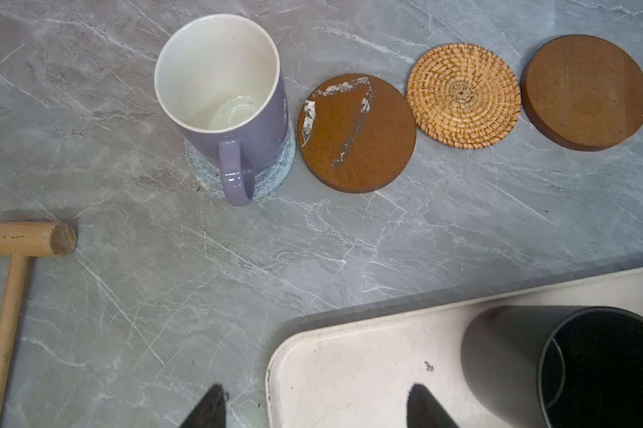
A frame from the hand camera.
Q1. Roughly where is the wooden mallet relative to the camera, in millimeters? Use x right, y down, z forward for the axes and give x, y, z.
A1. (-244, 15, 264)

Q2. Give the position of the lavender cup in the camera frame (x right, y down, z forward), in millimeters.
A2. (-87, -112, 278)

